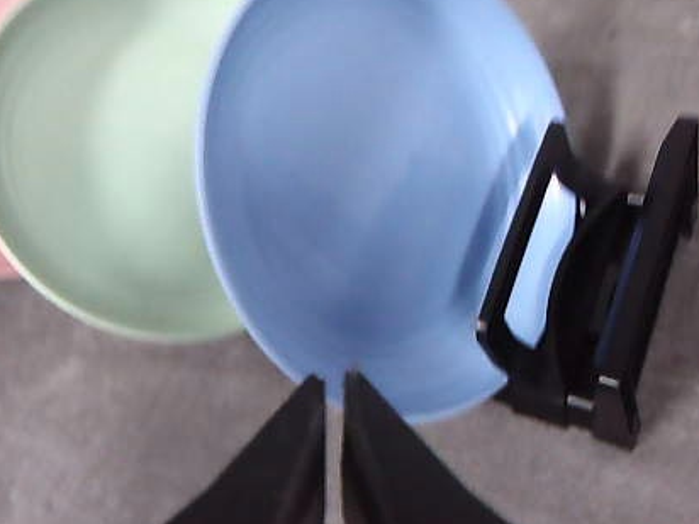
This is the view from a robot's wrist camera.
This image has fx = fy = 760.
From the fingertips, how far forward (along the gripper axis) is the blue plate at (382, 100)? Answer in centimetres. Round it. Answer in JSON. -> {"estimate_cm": 23}
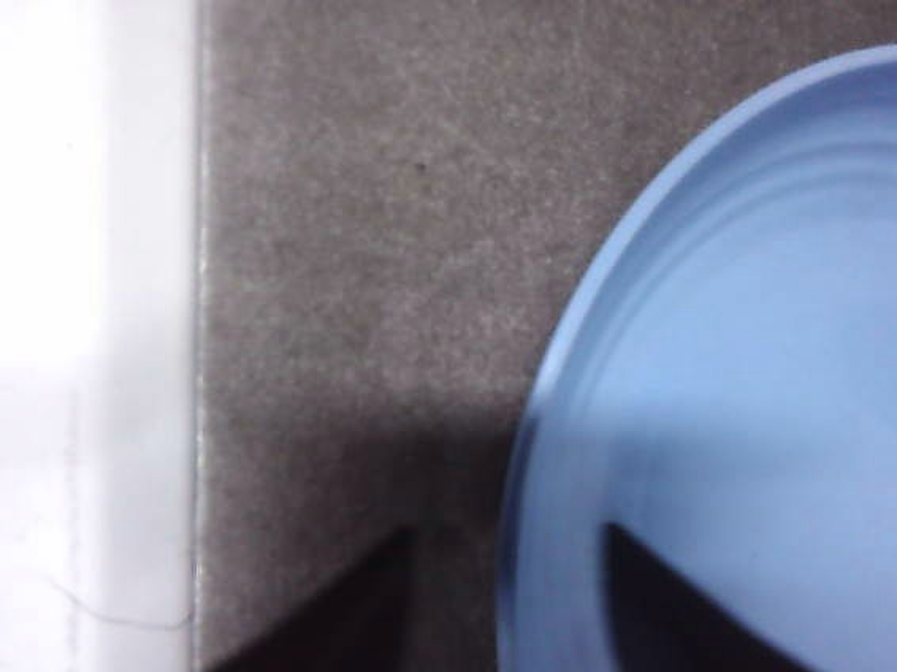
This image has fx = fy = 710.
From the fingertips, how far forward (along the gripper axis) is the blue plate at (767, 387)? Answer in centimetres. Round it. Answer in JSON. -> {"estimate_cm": 3}
